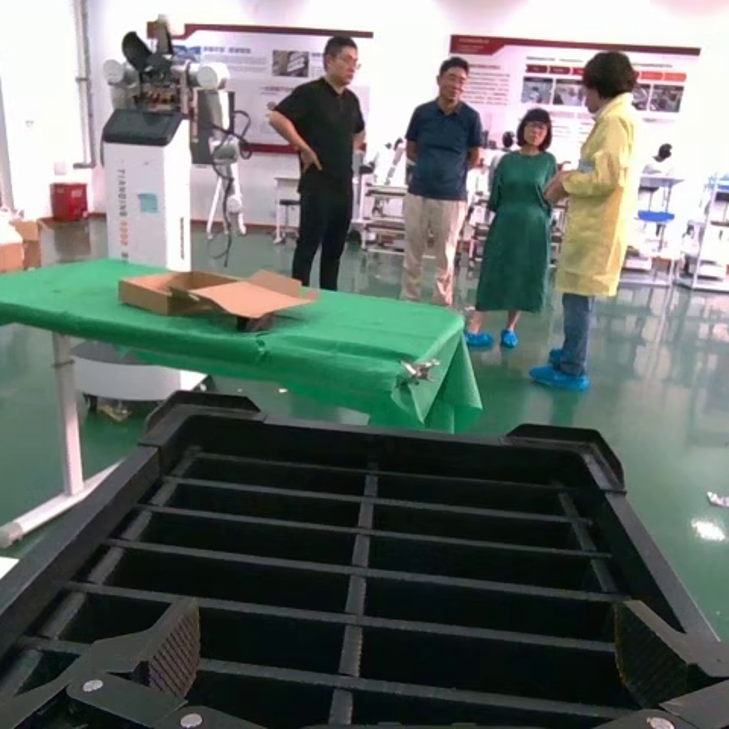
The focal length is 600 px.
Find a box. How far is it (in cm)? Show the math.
Location: (198, 292)
Edge pixels: (123, 300), (313, 300)
Span in the image = 313 - 123 = 190 px
True span ≈ 43.0 cm
Depth = focal length * true span / span in the image = 600 * 43.0 / 190 = 135.8 cm
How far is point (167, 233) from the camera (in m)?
2.303
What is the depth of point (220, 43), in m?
6.573
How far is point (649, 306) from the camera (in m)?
5.355
